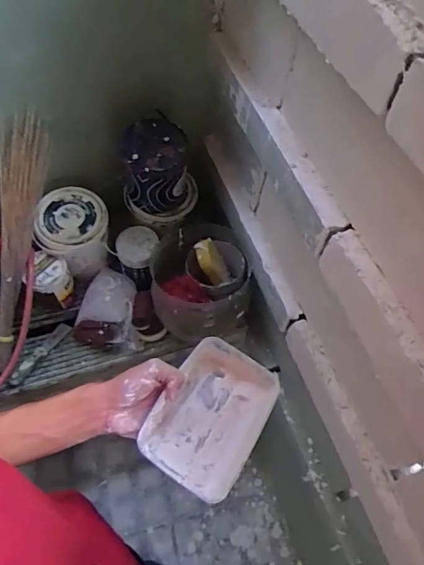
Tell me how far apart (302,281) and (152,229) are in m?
0.402

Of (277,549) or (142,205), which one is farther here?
(277,549)

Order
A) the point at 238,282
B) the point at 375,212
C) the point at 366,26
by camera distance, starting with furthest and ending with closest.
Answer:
1. the point at 238,282
2. the point at 375,212
3. the point at 366,26

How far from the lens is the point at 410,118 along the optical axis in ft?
1.523

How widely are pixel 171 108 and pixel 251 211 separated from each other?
374mm

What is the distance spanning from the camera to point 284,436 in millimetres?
1441

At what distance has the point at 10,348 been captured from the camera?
1051mm

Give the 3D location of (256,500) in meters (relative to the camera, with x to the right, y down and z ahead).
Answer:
(0.141, 0.697, 1.427)

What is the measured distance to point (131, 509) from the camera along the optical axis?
1386 mm

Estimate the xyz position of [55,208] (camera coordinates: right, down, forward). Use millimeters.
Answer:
(-374, -177, 1070)

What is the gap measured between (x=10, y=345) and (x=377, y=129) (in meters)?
0.901

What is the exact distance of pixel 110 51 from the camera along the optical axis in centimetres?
108.1

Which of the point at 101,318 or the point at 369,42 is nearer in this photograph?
the point at 369,42

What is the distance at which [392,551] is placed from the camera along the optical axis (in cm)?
71.0

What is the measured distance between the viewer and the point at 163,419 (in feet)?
1.753

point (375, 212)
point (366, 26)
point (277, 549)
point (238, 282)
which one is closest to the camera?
point (366, 26)

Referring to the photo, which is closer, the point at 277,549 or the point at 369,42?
the point at 369,42

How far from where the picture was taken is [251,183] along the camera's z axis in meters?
1.037

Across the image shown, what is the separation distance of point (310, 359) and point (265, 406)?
34.5 centimetres

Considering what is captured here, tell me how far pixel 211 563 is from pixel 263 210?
1057 mm

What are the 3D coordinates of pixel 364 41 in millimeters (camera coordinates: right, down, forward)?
(173, -273, 506)

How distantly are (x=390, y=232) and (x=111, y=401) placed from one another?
0.524 metres

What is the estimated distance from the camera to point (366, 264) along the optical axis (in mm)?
649
